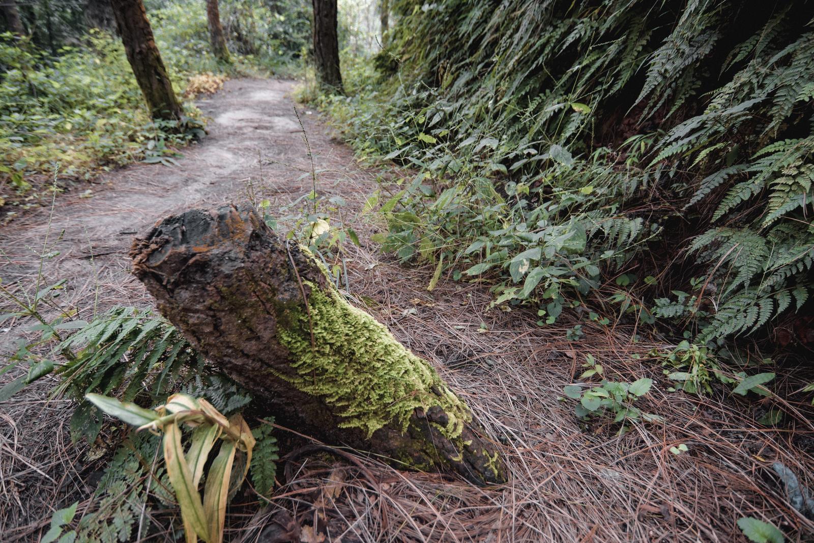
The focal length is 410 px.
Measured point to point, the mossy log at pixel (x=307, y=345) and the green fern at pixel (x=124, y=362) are 36.9 cm apart.
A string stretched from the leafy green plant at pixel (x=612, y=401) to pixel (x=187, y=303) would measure 82.8 cm.
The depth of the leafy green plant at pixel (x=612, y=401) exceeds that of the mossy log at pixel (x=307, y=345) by 22.0 cm.
